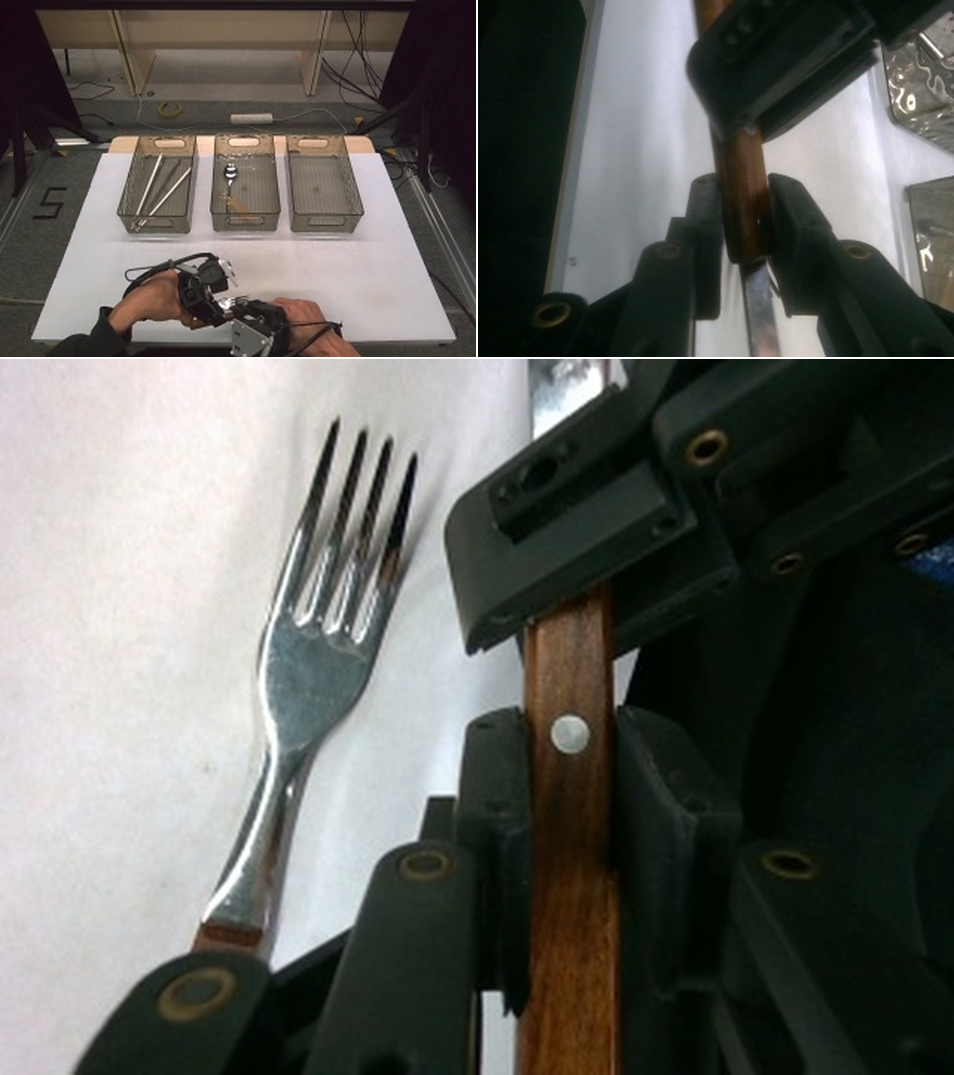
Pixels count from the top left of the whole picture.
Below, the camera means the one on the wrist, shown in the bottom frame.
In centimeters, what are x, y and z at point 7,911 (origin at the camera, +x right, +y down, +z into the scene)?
(-9.5, 4.0, 13.6)

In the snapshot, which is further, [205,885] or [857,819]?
[857,819]

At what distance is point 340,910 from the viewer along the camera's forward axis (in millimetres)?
149

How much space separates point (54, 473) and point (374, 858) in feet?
0.340

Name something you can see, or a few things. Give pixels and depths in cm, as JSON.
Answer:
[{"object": "wooden handle", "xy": [571, 853], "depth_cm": 8.3}, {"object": "steel fork", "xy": [308, 659], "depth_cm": 14.5}]

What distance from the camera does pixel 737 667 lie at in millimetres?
194

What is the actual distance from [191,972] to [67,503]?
0.386 ft

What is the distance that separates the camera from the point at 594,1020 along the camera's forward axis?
8.5cm

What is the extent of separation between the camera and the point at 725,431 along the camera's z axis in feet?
0.273

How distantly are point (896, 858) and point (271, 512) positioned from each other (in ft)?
0.693

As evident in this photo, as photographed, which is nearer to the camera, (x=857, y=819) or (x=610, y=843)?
(x=610, y=843)

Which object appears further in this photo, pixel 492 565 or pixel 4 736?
pixel 4 736

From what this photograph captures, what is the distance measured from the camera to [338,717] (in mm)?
147

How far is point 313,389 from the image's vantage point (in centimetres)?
14.5

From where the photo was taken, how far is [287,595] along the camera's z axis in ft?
0.473

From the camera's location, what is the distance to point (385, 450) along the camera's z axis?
0.147 meters

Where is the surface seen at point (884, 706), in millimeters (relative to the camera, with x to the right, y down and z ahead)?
(131, -3, 199)
